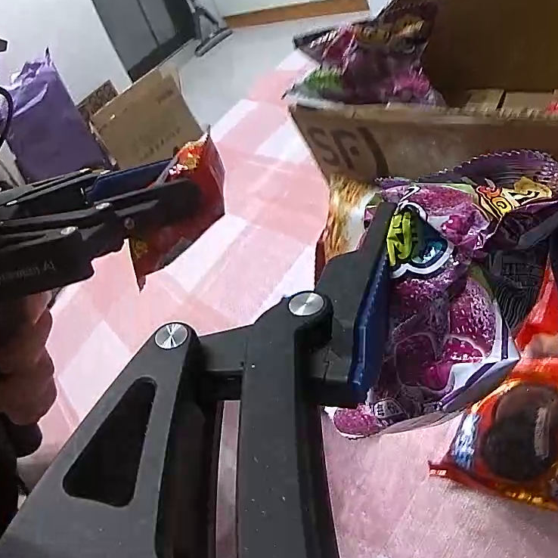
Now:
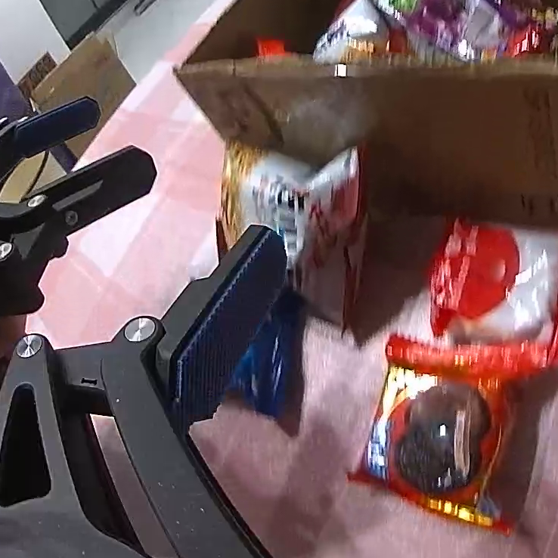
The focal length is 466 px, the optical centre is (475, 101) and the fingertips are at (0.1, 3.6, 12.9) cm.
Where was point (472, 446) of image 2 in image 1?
[551, 436]
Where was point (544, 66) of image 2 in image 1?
out of view
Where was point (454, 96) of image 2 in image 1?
[551, 144]
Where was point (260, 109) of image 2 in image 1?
[371, 148]
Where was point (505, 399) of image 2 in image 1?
out of view
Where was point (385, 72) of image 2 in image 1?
[497, 121]
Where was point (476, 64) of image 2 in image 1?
out of view
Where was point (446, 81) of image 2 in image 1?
[548, 130]
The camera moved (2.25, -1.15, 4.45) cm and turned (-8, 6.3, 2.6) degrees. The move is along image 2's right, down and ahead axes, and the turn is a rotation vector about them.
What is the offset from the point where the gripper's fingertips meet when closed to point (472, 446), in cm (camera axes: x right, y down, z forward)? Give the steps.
Match in image 1: (551, 436)
Lens distortion: large, but it mostly cancels out here
Without the rotation = (551, 436) rotated by (8, -6.3, -2.6) degrees = (507, 340)
Shift in y = 340 - 446 = -106 px
Pixels from centre = 340 - 101 = 239 px
Depth = (focal length * move down - pixels from centre * move ahead) / shift = (466 * (-1.15) - 239 * 4.45) / (-106) = (-535.9 - 1063.55) / (-106) = -1599.45 / (-106) = 15.1 cm
Right of the camera: about -0.1 cm
Down from the camera: about 14.0 cm
From the fingertips = (right, down, depth) - fingertips = (-0.1, 14.0, 15.1) - (0.1, 3.6, 12.9) = (-0.2, 10.4, 2.2) cm
Between the fingers? no
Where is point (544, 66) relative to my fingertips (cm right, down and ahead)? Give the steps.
Match in image 1: out of view, so can't triangulate
Estimated depth: about 17.4 cm
Right of the camera = (x - centre x) * depth / focal length = (544 - 475) * 17.4 / 466 = 2.6 cm
Down from the camera = (y - centre y) * depth / focal length = (66 - 101) * 17.4 / 466 = -1.3 cm
From the fingertips = (right, down, depth) - fingertips = (2.6, -1.3, 17.4) - (0.1, 3.6, 12.9) = (2.5, -4.9, 4.5) cm
Between the fingers? no
